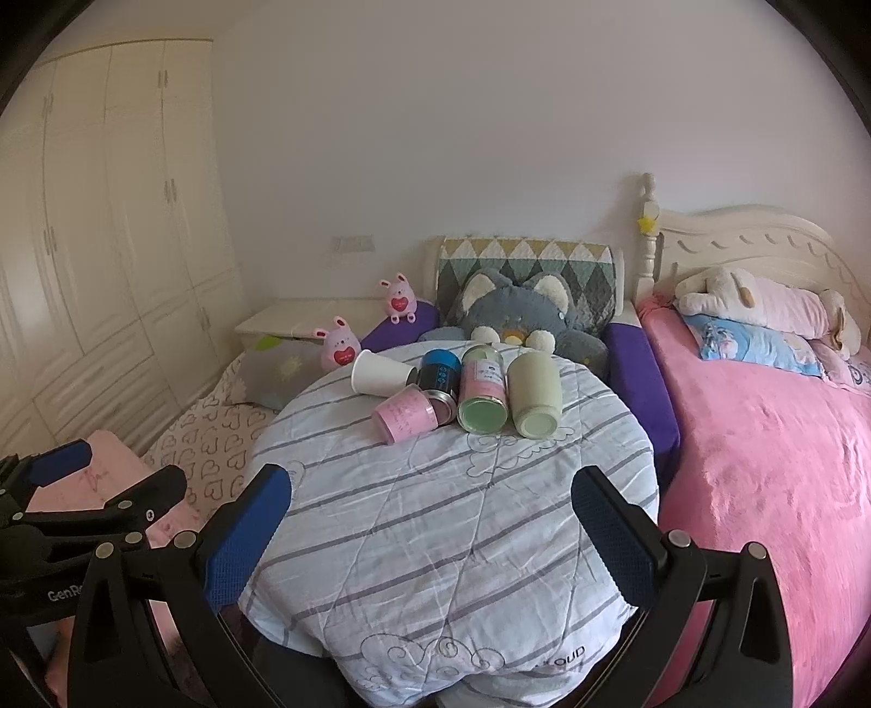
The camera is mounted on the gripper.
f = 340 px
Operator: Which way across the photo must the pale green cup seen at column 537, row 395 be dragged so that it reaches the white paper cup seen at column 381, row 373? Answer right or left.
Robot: left
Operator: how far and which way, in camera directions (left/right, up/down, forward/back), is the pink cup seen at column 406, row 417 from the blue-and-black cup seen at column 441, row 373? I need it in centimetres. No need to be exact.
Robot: left 5, down 6, back 5
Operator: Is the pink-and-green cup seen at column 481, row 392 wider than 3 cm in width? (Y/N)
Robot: Y
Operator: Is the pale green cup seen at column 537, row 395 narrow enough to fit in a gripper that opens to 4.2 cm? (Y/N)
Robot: N
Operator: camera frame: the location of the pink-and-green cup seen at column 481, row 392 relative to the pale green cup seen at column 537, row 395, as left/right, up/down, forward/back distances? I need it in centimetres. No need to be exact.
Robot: left 7, up 0, forward 1
